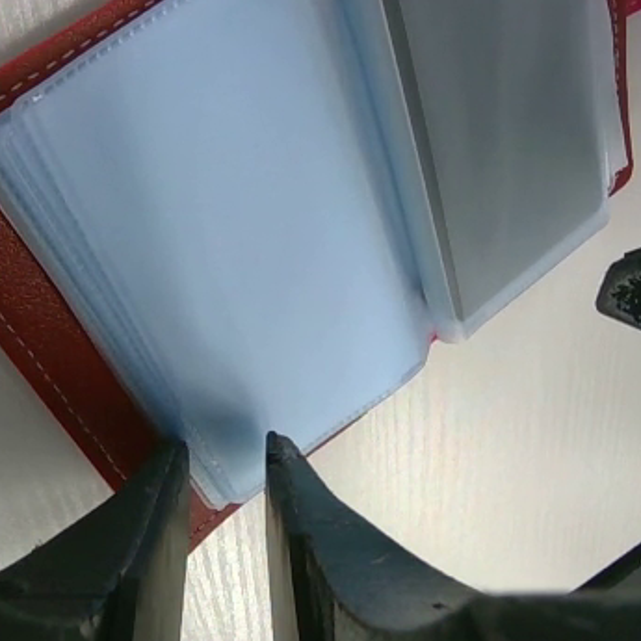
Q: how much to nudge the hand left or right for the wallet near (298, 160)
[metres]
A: 0.013 metres to the right, roughly.
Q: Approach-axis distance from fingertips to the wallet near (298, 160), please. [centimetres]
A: About 3.3 centimetres.
